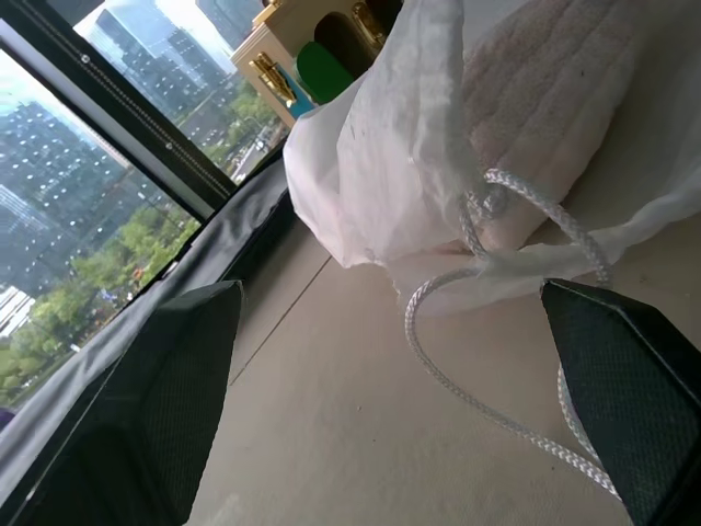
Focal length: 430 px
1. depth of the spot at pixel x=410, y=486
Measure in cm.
13.2 cm
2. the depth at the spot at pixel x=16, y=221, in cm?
115.9 cm
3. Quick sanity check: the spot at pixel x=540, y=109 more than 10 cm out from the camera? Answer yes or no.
yes
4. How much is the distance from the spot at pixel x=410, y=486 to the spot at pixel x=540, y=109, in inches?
5.6 in
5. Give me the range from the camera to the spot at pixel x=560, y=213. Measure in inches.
4.0 in
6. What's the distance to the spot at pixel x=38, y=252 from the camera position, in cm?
119.1 cm
